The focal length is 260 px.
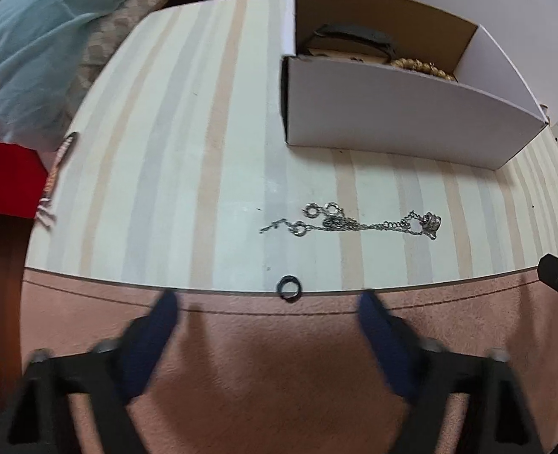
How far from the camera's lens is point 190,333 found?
12.8 cm

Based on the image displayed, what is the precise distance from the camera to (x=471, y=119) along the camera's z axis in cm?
11.3

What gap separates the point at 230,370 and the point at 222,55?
0.24 meters

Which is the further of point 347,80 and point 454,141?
point 454,141

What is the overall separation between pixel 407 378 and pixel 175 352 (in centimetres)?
11.5

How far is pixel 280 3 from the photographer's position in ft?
0.76

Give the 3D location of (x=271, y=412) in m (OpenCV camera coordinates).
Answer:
(-0.003, 0.099, 0.114)

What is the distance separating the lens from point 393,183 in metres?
0.15

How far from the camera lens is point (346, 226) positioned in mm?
146

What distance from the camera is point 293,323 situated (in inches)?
5.11

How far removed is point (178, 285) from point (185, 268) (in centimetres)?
1.0

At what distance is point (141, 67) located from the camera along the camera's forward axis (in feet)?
0.65

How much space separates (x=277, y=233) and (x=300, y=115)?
0.07 metres

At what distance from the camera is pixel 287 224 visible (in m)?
0.15

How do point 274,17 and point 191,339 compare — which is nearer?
point 191,339

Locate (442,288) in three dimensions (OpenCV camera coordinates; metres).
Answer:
(0.099, 0.038, 0.133)

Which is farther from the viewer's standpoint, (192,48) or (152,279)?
(192,48)

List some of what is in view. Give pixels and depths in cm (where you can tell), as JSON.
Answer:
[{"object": "wooden bead string", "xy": [424, 67]}, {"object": "small dark ring", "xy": [289, 286]}, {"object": "striped cloth", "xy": [189, 168], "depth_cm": 15.9}, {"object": "teal quilt", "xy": [31, 32]}, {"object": "white cardboard box", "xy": [402, 113], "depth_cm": 12.1}, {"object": "silver chain necklace", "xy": [356, 222]}]
